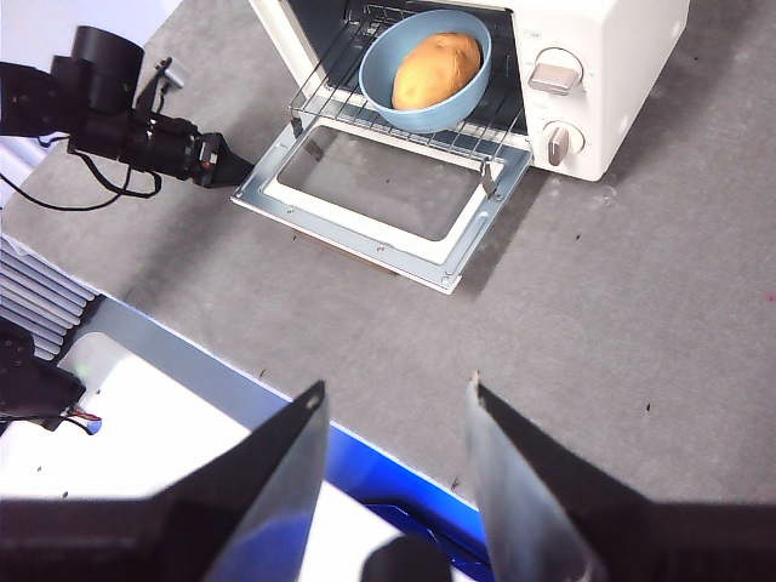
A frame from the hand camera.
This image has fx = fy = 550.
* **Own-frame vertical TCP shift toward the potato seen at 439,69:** Up
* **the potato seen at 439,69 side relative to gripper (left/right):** Right
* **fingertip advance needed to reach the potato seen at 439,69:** 38 centimetres
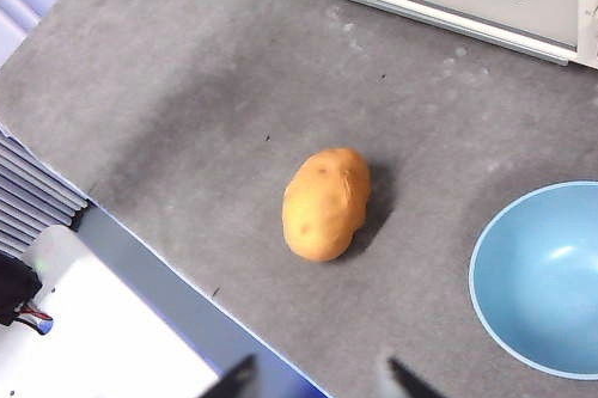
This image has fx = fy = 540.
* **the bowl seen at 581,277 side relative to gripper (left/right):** Right
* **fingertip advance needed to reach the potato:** 27 centimetres
